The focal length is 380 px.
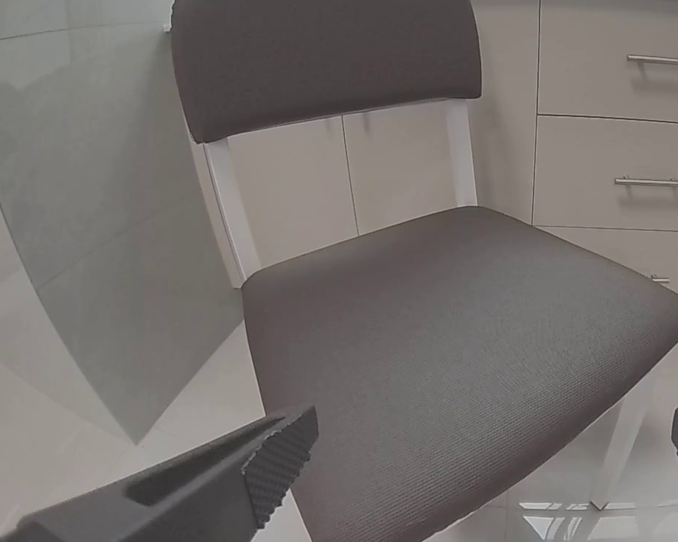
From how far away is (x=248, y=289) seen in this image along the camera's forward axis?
48.3 cm

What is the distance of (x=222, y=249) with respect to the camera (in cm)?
106.3

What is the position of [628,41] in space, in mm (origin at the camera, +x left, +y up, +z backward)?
(-444, 381, -425)

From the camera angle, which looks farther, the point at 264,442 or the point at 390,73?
the point at 390,73

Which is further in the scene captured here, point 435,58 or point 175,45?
point 435,58

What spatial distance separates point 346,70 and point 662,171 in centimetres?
58.4

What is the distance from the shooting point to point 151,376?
2.942ft

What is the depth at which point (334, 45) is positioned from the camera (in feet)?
1.35

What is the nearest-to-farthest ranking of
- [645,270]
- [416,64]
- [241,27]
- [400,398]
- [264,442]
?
[264,442] → [400,398] → [241,27] → [416,64] → [645,270]

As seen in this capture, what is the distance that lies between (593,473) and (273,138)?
92.4cm

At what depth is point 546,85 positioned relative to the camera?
53.3cm

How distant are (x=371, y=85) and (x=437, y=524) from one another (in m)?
0.45

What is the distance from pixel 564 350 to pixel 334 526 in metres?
0.21

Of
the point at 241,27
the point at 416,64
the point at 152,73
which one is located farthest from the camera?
the point at 152,73

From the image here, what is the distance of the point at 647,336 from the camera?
24.4cm

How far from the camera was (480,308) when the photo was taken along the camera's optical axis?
0.33 meters

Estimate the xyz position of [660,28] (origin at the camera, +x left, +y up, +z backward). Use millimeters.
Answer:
(-487, 400, -385)

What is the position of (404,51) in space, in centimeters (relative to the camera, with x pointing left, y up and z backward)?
(-6.7, 27.6, -43.4)

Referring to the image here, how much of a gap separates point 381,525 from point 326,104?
0.42m

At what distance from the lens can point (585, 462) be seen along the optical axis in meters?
0.56

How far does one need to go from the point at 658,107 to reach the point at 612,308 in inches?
18.33

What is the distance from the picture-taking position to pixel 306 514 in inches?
8.43

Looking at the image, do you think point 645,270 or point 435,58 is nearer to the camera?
point 435,58
